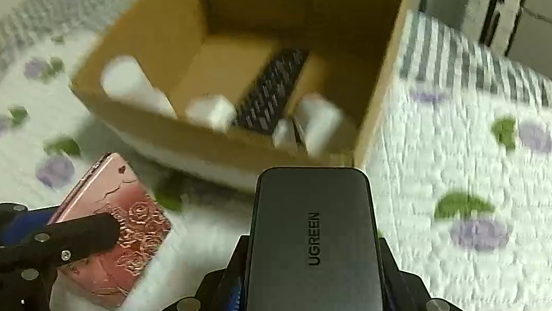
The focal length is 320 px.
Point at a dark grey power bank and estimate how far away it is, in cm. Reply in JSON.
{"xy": [314, 275], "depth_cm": 8.3}
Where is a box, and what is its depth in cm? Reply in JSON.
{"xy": [212, 17], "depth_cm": 33.6}
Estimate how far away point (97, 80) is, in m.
0.211
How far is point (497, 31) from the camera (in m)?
1.334
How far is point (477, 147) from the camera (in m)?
0.259
